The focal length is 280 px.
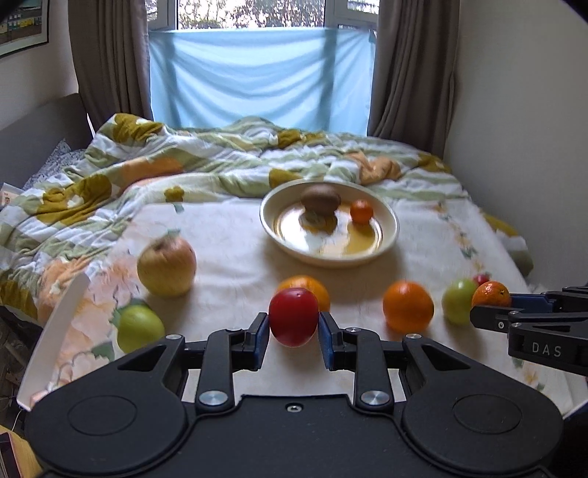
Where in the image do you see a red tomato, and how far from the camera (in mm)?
(293, 317), 137 mm

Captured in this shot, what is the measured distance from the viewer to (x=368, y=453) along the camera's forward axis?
44 mm

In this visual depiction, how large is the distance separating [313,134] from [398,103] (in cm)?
49.5

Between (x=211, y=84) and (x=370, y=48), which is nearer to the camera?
(x=370, y=48)

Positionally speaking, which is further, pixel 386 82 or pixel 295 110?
pixel 295 110

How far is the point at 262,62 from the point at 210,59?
0.289 m

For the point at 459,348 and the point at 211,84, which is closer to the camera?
the point at 459,348

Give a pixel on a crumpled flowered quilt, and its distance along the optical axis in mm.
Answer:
(221, 158), 913 mm

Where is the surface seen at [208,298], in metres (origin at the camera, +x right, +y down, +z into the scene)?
(-0.097, 0.046, 0.297)

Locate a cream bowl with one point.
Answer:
(386, 241)

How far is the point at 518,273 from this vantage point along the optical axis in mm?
326

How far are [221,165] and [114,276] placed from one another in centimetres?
68.1

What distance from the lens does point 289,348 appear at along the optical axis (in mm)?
257

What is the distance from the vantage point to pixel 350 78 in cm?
126.3

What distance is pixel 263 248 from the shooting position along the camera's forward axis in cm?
36.1

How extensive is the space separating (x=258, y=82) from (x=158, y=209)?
1223 millimetres

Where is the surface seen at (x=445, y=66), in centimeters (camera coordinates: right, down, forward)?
(75.7, -95.7, 97.2)

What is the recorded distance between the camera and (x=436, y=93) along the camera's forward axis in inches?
43.76

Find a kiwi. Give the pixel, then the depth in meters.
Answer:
(321,199), 0.387 meters

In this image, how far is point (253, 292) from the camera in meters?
0.306

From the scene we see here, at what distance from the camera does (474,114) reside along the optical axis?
92.4 centimetres

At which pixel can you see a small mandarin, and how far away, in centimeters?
(361, 210), 38.8 centimeters

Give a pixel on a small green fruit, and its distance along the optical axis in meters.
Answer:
[140, 328], 0.215 meters
